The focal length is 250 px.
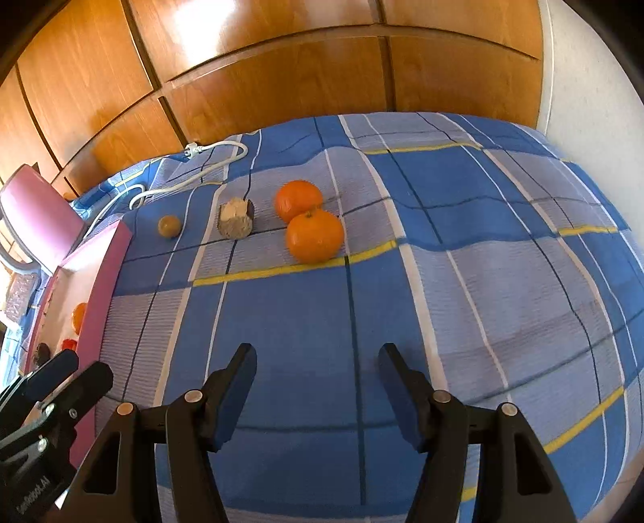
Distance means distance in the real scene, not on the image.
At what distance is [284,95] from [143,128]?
28.3 centimetres

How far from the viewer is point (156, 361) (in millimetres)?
149

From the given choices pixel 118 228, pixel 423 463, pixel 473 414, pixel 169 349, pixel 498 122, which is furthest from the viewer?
pixel 498 122

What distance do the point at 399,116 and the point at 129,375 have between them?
46.8cm

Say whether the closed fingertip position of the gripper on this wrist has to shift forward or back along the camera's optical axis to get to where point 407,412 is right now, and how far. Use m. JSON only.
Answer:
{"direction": "back", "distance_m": 0.056}

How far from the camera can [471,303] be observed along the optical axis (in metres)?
0.13

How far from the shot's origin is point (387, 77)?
0.30 m

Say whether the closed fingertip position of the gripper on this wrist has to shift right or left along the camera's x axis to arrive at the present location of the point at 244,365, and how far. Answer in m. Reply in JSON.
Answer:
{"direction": "left", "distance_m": 0.032}

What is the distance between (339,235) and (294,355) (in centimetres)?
8.3

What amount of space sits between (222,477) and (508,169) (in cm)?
37.9

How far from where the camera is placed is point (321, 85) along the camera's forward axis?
31.5 centimetres

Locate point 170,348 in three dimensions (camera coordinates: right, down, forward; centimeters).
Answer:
(-10.7, 5.0, 15.5)

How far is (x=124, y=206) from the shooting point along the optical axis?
1.039ft

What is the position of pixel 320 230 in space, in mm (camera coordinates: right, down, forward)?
(2, -33, 159)

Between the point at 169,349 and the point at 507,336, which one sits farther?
the point at 169,349

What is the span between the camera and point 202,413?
0.07m

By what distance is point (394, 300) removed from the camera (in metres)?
0.14

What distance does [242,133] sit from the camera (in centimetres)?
37.6

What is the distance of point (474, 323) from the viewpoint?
0.12 metres

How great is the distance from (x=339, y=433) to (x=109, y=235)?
1.150 feet

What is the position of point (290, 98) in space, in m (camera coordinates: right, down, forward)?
(-0.043, -0.306, 0.332)

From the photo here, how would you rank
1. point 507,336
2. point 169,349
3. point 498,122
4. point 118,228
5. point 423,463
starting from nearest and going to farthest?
1. point 423,463
2. point 507,336
3. point 169,349
4. point 118,228
5. point 498,122

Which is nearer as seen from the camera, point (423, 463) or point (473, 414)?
point (473, 414)

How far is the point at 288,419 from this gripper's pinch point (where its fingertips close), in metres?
0.04

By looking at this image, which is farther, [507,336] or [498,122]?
[498,122]

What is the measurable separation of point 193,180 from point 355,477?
0.33m

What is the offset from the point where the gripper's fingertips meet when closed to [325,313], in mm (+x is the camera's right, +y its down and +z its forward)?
(4, -17, 21)
